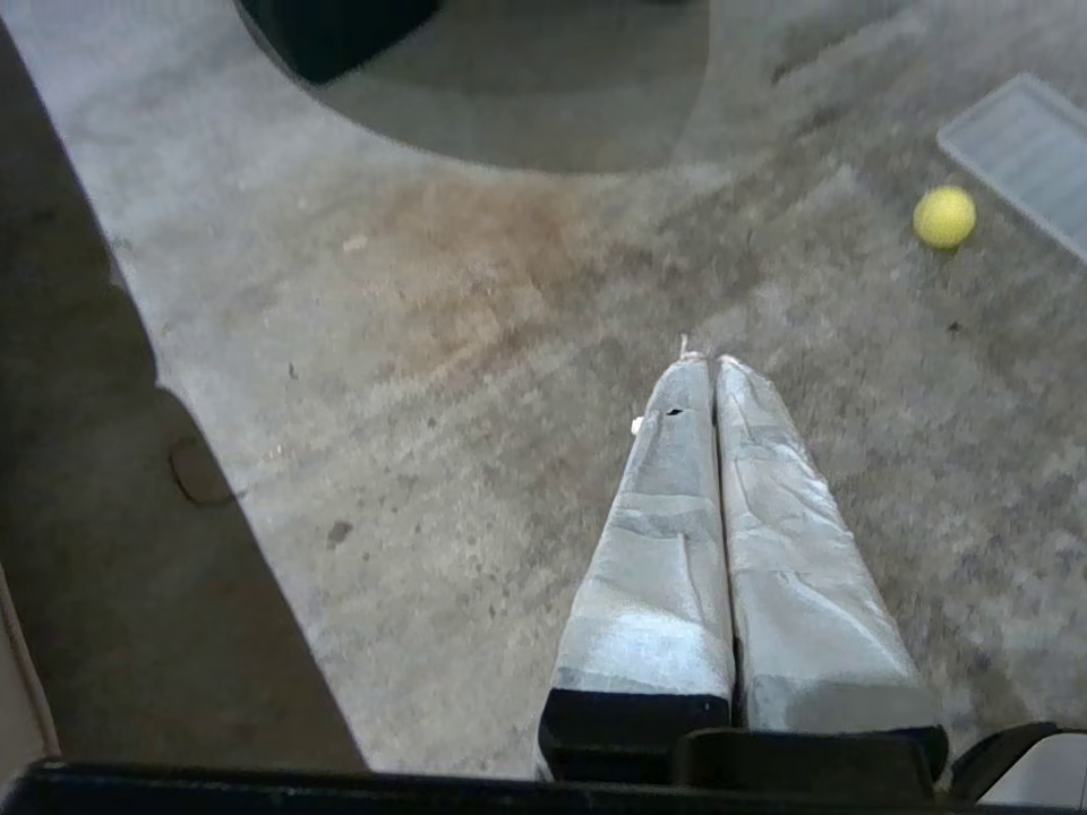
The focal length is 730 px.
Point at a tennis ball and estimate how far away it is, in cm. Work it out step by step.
Position in the image: (943, 219)
Endpoints: (944, 186), (944, 248)
Span in the image = 248 - 186 = 62 px
Actual span ≈ 6.8 cm
Distance = focal length × actual span / span in the image = 730 × 6.8 / 62 = 80.1 cm
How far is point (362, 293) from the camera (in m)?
0.81
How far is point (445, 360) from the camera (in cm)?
77.8
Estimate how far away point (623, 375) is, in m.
0.77
